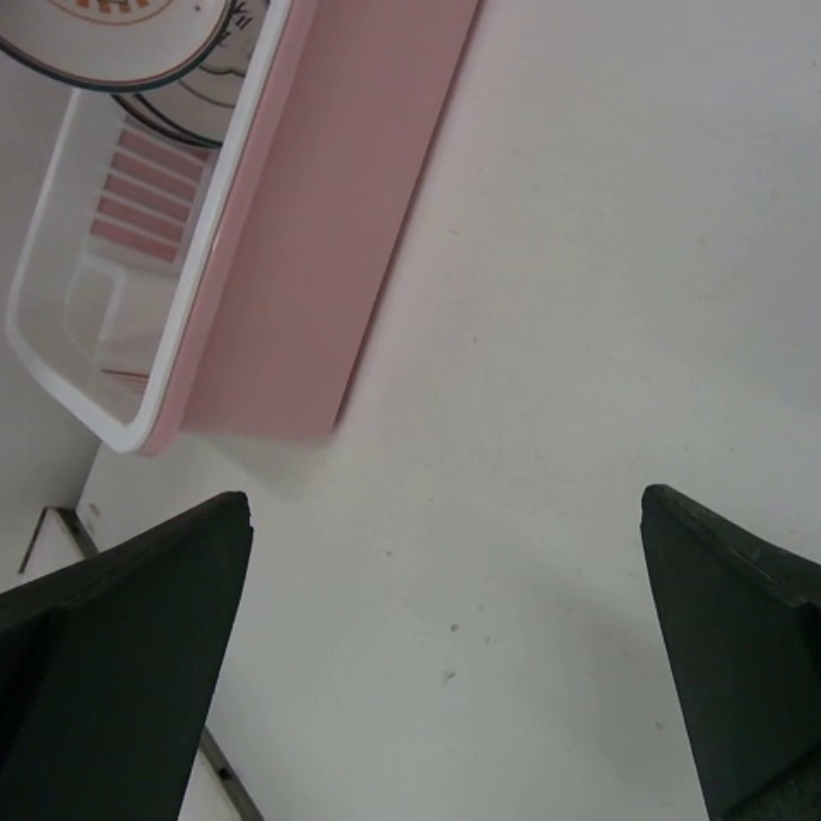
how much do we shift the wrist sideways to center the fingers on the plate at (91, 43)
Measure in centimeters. Maybe 22.3 centimeters left.
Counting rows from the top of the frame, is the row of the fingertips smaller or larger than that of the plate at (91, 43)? The row number is larger for the fingertips.
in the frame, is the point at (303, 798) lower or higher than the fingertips The point at (303, 798) is lower in the frame.
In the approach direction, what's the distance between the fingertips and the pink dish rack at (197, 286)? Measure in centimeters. 20.2 centimeters.
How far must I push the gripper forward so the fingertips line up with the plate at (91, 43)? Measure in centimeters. 35.5 centimeters from the fingertips.
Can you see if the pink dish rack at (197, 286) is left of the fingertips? Yes.
